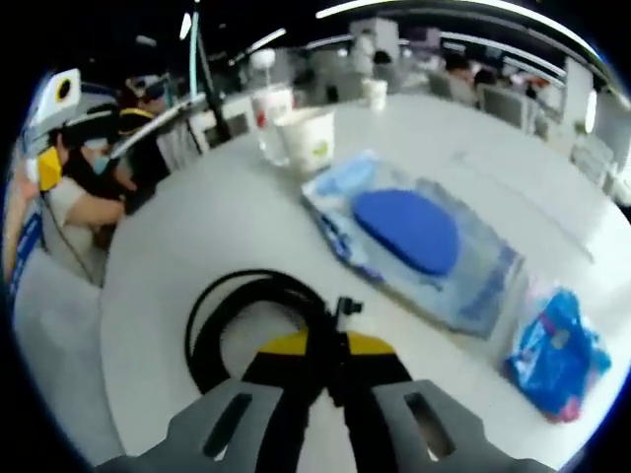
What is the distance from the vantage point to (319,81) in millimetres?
3278

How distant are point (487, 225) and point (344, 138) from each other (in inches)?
11.06

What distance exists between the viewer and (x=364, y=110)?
485 millimetres

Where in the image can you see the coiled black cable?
(247, 314)

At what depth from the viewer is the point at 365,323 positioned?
130 millimetres

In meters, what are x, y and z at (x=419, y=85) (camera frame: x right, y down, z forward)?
(1.186, -1.934, 1.884)

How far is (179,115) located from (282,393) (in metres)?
0.559

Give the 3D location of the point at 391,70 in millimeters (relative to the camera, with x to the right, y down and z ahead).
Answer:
(842, -2120, 1877)

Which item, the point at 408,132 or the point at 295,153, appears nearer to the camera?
the point at 295,153

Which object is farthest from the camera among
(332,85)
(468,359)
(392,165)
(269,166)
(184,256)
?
(332,85)

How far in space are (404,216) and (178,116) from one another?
532mm

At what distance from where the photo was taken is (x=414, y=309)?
130mm

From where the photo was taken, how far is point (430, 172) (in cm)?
24.2

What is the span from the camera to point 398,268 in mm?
150

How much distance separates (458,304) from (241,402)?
138 mm

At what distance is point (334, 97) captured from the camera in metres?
3.375

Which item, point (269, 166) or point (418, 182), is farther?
point (269, 166)

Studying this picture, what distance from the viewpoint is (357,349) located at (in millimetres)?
84
